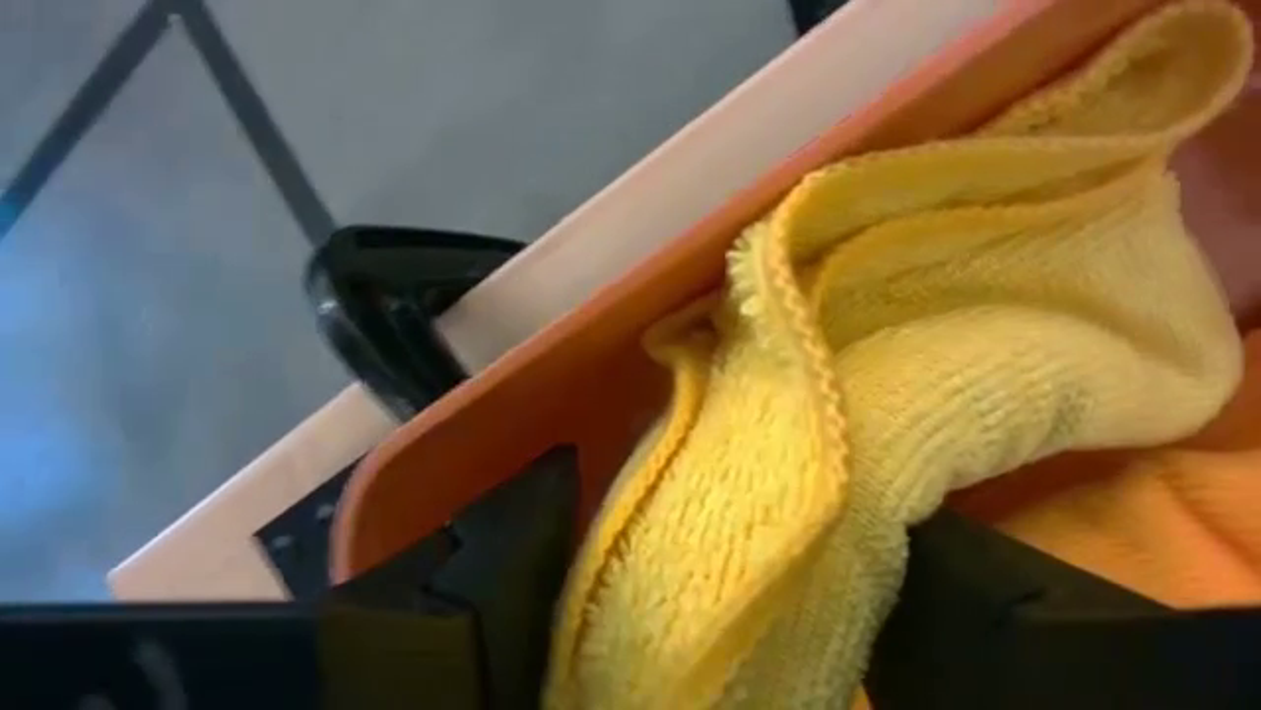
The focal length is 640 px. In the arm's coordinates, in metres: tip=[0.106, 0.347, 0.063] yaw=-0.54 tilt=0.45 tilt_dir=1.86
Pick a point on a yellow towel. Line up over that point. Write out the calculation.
Yellow towel: at (749, 572)
Where the gripper would land: (694, 472)
Gap right in the picture ≈ 0.017 m
Gap up in the picture ≈ -0.001 m
Picture right, in the arm's axes = (cos(yaw), sin(yaw)) = (cos(-0.54), sin(-0.54)) = (0.858, -0.514)
Picture up, in the arm's axes = (-sin(yaw), cos(yaw)) = (0.514, 0.858)
Move = gap right * picture right + gap up * picture up = 0.017 * (0.858, -0.514) + (-0.001) * (0.514, 0.858) = (0.014, -0.010) m
Target = tip + move = (0.106, 0.347) + (0.014, -0.010) = (0.120, 0.337) m
Distance to move = sqrt(0.014^2 + (-0.010)^2) = 0.017 m
Lined up to begin with (within 0.02 m)? 0.017 < 0.02, so yes
